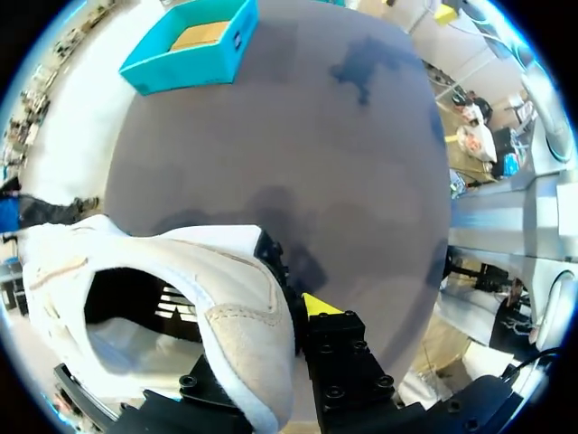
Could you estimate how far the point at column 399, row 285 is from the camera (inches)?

15.5

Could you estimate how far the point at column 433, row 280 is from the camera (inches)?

15.8

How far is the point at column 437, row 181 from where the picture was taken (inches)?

15.9

